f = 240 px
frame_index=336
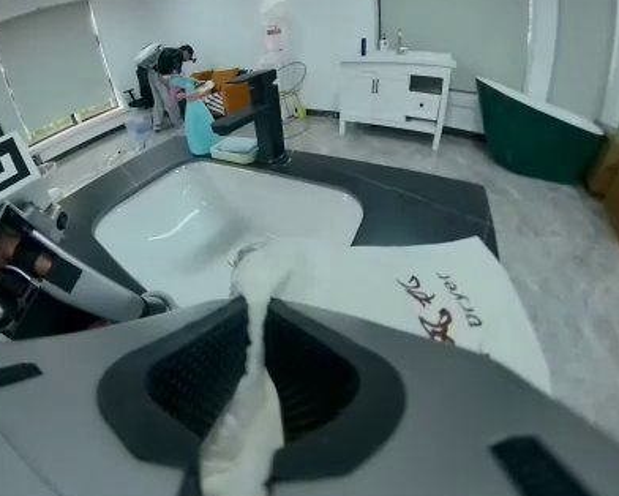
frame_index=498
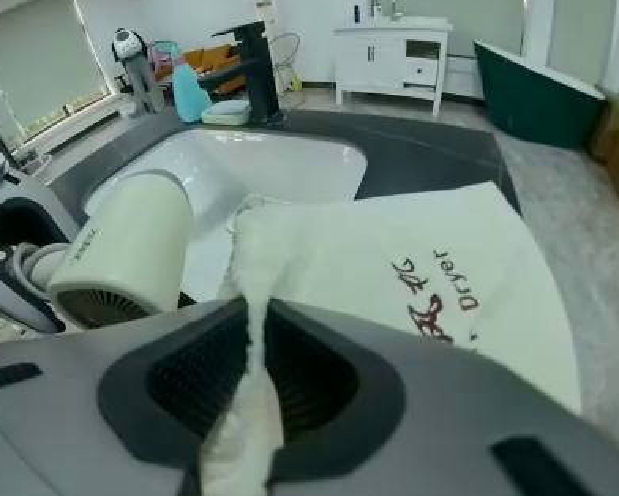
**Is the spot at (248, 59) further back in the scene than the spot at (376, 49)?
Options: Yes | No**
No

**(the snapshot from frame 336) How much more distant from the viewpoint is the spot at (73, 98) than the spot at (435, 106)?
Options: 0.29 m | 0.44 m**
0.44 m

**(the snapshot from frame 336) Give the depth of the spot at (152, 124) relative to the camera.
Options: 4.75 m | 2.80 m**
2.80 m

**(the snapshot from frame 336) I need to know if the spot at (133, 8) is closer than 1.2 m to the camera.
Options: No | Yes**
No

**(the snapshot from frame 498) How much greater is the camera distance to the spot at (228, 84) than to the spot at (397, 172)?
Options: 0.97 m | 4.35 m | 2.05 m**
2.05 m

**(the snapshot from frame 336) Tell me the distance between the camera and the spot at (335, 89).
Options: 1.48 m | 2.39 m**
2.39 m

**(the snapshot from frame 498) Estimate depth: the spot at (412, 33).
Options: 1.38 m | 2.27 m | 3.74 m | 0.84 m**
1.38 m

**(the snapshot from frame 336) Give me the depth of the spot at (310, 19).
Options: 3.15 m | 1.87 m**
1.87 m

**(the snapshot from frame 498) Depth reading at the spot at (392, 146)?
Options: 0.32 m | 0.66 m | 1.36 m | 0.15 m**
0.32 m

